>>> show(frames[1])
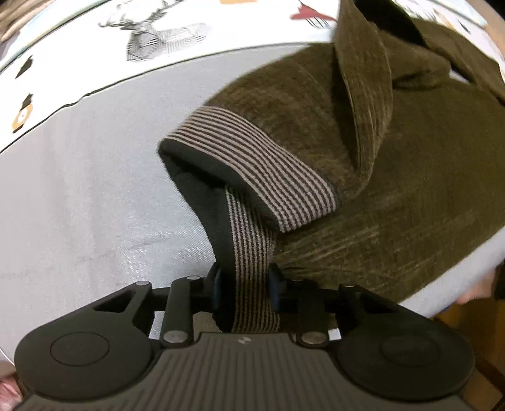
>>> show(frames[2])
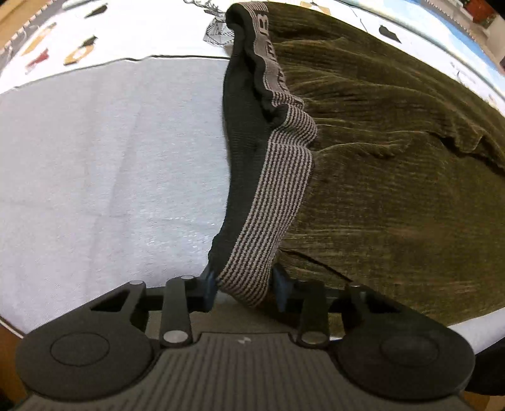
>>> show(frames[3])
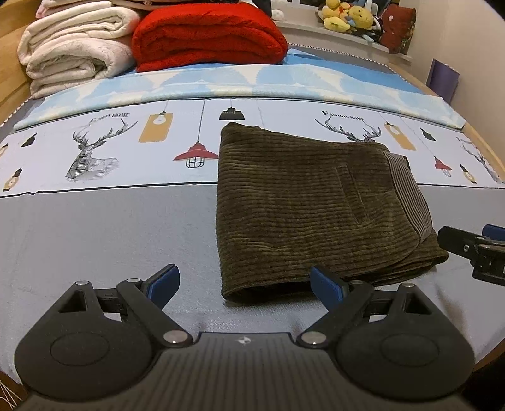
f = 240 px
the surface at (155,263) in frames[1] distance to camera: 17.7 centimetres.
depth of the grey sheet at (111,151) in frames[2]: 19.3 centimetres.
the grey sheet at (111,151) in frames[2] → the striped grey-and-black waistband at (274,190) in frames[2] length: 16.1 centimetres.
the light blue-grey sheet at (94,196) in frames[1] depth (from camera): 18.8 centimetres.
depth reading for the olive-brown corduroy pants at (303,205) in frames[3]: 29.0 centimetres.
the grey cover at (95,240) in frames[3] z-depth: 29.0 centimetres.
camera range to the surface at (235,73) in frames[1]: 21.7 centimetres.
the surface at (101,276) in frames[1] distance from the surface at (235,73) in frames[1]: 23.7 centimetres.
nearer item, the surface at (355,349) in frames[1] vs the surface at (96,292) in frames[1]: The surface at (355,349) in frames[1].
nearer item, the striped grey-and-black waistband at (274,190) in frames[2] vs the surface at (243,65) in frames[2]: The striped grey-and-black waistband at (274,190) in frames[2].
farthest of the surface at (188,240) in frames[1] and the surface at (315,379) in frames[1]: The surface at (188,240) in frames[1].
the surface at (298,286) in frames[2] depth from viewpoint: 9.9 centimetres.
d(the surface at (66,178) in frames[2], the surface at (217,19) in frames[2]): 30.3 centimetres.
